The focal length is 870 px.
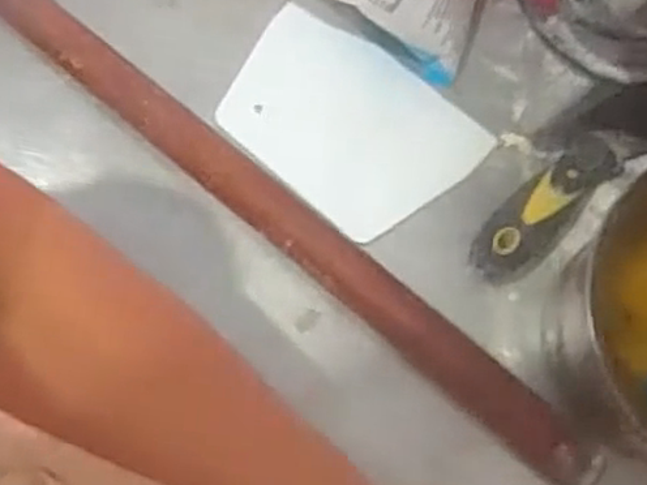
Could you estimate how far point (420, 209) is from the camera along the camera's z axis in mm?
515

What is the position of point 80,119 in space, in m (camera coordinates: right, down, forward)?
(-0.147, -0.075, 0.514)

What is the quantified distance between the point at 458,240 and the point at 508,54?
0.12 metres

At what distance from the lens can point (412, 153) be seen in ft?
1.73

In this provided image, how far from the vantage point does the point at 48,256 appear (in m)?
0.31

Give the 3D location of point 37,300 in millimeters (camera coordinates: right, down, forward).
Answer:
(-105, 21, 314)

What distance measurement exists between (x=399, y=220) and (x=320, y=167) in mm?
57

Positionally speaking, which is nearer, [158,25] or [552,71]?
[552,71]

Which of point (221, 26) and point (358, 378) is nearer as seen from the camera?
point (358, 378)

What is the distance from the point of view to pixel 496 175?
1.725 feet

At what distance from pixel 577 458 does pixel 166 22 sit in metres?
0.35

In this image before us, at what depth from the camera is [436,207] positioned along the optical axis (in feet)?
1.70

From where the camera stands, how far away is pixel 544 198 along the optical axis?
19.46 inches

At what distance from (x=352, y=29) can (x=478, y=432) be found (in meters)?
0.25

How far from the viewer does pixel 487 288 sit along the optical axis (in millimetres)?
506

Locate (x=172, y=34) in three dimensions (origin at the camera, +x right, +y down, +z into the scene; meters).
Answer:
(-0.097, -0.135, 0.550)

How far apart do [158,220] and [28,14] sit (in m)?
0.15

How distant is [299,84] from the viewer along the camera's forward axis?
1.755 ft

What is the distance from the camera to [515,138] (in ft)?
1.73

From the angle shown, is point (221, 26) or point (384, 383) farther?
point (221, 26)

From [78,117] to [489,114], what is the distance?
24.8 cm
